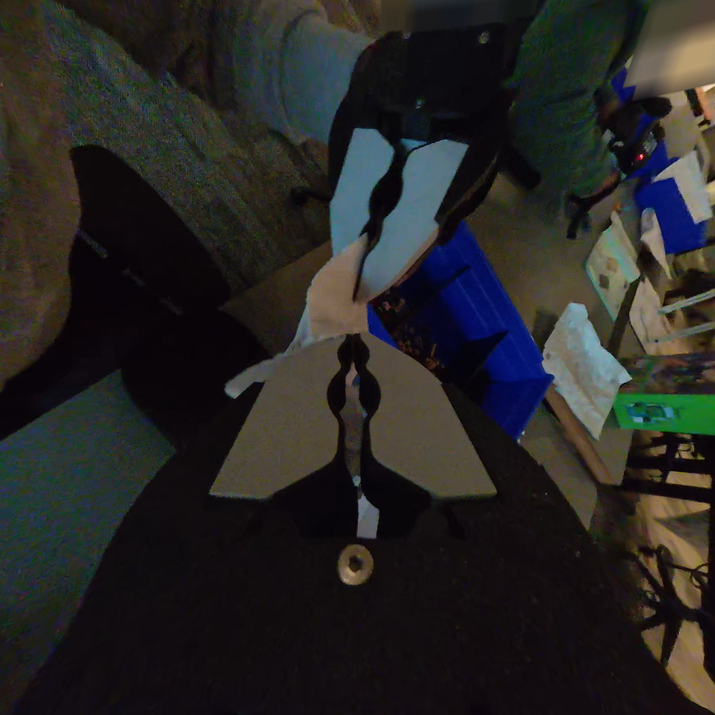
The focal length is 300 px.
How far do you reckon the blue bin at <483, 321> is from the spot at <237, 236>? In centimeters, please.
92
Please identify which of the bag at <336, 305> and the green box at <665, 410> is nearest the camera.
bag
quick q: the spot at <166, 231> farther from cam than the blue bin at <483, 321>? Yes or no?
no
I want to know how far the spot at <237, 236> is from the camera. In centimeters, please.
105
